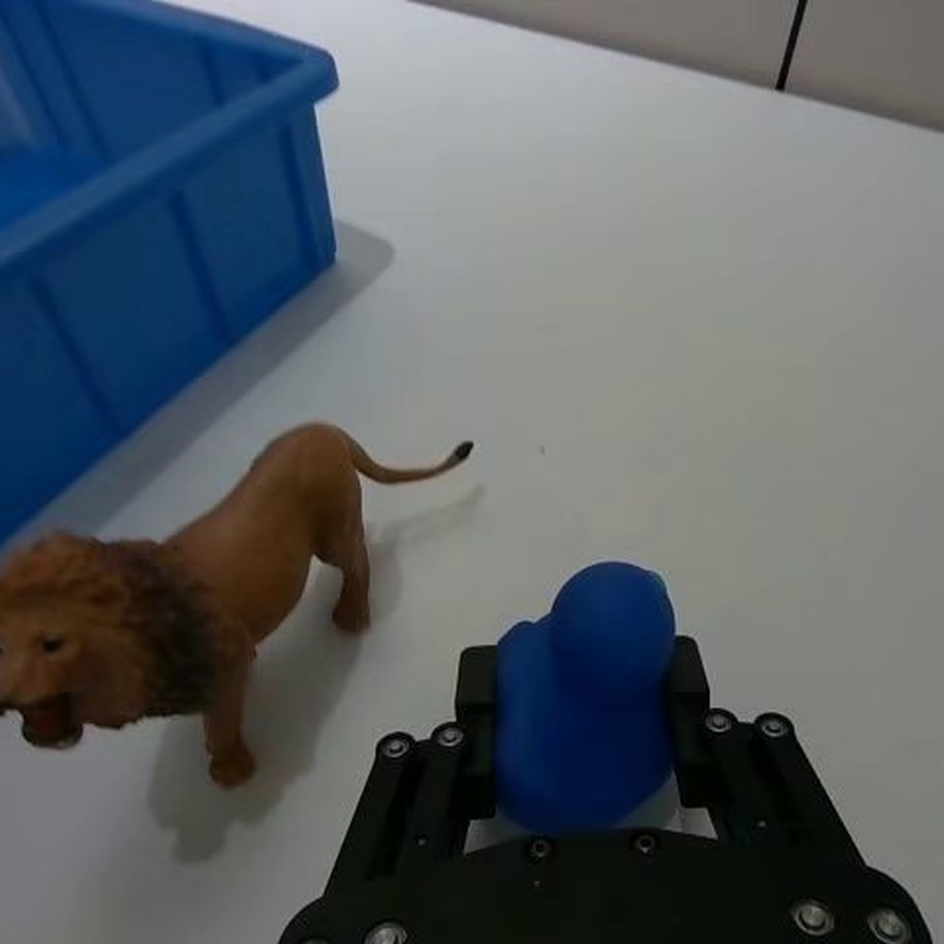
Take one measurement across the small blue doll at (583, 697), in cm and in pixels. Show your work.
Physical size ≈ 3.3 cm
Opposite edges: (497, 695), (662, 700)
Apparent size = √((662 - 497)² + (700 - 695)²) = 165 px
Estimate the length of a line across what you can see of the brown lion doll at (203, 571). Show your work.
Physical size ≈ 7.8 cm
Opposite edges: (64, 748), (322, 420)
Apparent size = √((322 - 64)² + (748 - 420)²) = 417 px
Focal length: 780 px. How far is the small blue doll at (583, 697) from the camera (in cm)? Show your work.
Distance from the camera = focal length × physical size / apparent size = 780 × 3.3 / 165 = 15.6 cm
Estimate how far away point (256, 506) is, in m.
0.16
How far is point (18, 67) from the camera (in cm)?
30.0
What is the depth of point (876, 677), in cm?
19.4
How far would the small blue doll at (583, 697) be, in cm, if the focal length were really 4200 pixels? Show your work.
Distance from the camera = focal length × physical size / apparent size = 4200 × 3.3 / 165 = 84.0 cm
